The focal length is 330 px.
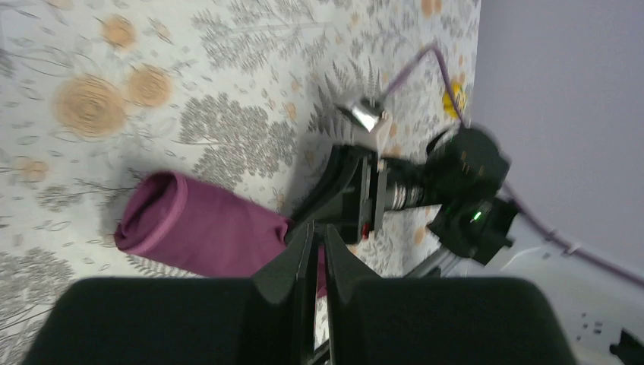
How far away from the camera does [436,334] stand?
0.031 meters

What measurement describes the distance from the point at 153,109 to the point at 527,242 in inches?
15.19

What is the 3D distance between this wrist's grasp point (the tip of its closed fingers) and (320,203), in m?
0.185

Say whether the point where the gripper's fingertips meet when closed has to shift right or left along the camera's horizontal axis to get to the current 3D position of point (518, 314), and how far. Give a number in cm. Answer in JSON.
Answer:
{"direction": "right", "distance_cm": 2.1}

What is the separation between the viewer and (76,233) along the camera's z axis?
0.222 m

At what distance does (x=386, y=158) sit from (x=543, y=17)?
22.59 inches

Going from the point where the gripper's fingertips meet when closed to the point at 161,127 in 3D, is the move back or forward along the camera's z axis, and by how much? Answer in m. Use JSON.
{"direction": "forward", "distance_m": 0.103}

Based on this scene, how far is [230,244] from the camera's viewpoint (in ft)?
0.901

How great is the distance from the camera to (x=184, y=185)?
226mm

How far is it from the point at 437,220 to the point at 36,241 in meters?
0.364

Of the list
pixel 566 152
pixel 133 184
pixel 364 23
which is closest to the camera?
pixel 133 184

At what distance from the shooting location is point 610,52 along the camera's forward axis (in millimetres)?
609

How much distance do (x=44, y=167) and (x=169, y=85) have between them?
99 millimetres

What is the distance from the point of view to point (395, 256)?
581mm

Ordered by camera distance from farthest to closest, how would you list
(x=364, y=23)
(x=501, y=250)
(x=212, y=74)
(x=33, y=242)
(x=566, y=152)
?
(x=566, y=152) → (x=364, y=23) → (x=501, y=250) → (x=212, y=74) → (x=33, y=242)

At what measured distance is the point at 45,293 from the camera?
21.5 centimetres

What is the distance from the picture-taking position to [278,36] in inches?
12.52

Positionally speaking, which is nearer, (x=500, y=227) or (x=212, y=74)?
(x=212, y=74)

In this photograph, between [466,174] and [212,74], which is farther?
[466,174]

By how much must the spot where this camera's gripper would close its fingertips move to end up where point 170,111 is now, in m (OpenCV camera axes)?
(-0.118, -0.077, 0.106)

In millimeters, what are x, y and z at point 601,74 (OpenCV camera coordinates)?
(537, -215, 625)

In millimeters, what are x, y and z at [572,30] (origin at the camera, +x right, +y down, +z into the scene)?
(490, -305, 636)

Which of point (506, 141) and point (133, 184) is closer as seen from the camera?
point (133, 184)

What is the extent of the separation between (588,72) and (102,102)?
0.807 metres

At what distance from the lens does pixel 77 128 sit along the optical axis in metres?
0.212

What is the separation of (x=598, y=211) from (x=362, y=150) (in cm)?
65.0

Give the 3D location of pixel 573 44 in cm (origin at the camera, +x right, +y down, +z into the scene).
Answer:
(49.6, -28.0, 64.0)
